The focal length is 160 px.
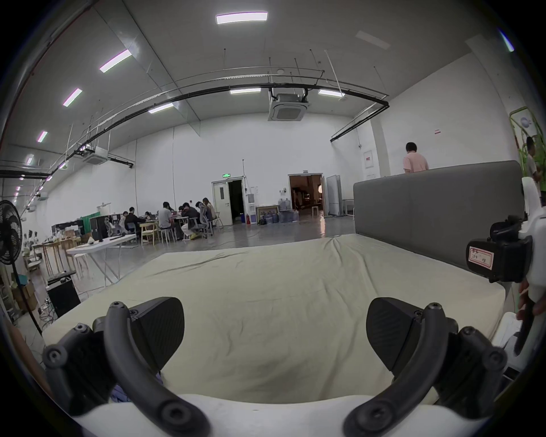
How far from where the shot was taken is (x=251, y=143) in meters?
6.890

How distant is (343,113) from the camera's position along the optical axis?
6.814 m

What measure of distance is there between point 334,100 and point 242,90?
407.8cm

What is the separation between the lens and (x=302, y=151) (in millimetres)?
7182

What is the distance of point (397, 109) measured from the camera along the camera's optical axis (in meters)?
4.504

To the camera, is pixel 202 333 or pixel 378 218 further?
pixel 378 218

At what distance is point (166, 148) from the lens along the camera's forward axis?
20.989 ft

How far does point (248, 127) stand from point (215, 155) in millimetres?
2020

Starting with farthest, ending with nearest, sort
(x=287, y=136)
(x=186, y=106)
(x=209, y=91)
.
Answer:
1. (x=287, y=136)
2. (x=186, y=106)
3. (x=209, y=91)

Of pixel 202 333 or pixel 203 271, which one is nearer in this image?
pixel 202 333

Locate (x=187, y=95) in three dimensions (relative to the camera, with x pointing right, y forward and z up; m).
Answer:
(-2.038, 2.752, 2.936)

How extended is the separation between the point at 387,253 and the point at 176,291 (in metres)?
1.240

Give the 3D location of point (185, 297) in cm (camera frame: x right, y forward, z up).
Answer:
(-40.3, 61.9, -35.9)

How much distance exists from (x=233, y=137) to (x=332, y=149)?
4.807 metres

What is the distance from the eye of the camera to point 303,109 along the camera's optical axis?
3677 mm

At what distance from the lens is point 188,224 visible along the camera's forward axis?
447.4cm

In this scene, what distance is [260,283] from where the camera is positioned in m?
0.742

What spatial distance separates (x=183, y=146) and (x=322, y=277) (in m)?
8.251

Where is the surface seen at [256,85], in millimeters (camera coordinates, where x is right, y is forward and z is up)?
(-406, 2955, 3131)

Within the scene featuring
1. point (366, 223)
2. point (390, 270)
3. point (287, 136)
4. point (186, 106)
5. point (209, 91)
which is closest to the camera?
point (390, 270)

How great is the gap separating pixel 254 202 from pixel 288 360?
695.8 centimetres

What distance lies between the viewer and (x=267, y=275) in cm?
83.0
